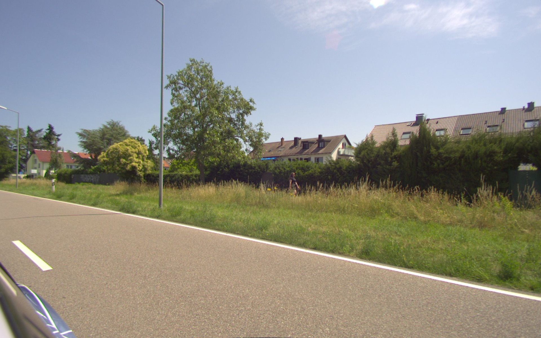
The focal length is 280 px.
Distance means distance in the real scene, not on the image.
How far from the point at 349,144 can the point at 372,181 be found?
4171cm

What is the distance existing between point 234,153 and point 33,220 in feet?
59.7

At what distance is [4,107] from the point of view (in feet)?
98.2

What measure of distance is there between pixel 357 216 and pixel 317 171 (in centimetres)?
1015

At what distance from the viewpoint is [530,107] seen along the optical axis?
3597 centimetres

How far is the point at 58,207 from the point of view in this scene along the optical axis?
13.4 metres

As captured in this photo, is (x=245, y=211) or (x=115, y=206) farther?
(x=115, y=206)

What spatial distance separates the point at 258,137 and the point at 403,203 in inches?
613

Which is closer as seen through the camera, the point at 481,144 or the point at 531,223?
the point at 531,223

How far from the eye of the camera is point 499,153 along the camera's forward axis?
42.3 feet

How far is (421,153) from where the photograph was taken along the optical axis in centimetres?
1503

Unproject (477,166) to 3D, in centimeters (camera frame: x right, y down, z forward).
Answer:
(986, -9, 1312)

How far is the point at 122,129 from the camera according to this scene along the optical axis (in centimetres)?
5532

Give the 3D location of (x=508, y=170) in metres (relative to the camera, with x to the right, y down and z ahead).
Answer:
(11.00, 0.13, 12.78)

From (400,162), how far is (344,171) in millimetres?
3259

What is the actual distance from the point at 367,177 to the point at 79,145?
50.8 m

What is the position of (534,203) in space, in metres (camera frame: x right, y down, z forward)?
(6.49, 0.84, 6.80)

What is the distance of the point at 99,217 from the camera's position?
32.4ft

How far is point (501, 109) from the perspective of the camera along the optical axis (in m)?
37.8

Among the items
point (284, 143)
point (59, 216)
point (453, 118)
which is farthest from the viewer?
point (284, 143)

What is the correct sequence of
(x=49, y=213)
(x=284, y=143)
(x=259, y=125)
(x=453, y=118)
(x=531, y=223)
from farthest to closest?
(x=284, y=143) > (x=453, y=118) > (x=259, y=125) > (x=49, y=213) > (x=531, y=223)

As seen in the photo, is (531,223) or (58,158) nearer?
(531,223)

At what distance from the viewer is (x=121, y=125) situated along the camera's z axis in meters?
56.4
